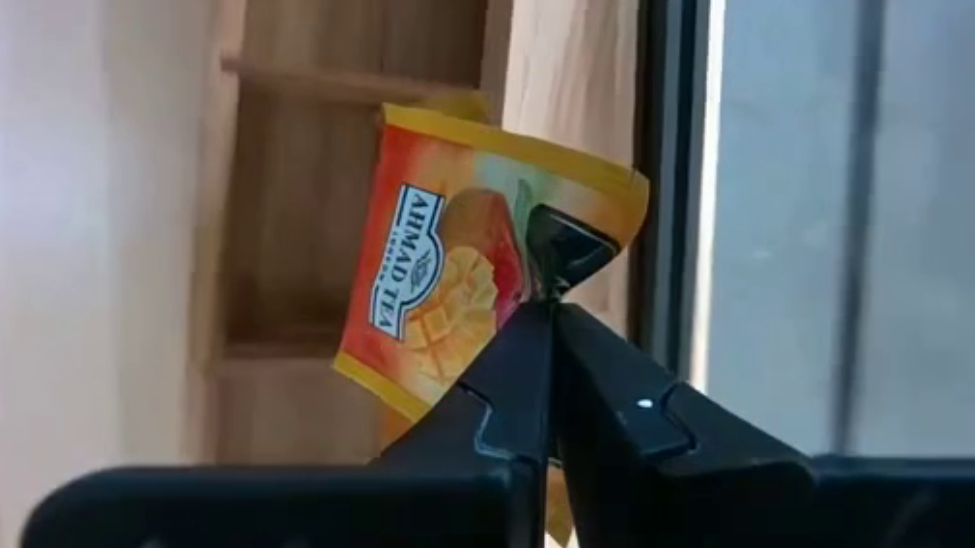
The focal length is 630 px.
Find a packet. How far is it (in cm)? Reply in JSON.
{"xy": [506, 213], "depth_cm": 11.6}
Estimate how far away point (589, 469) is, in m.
0.081
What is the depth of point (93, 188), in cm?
18.9
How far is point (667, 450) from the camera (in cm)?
6.1
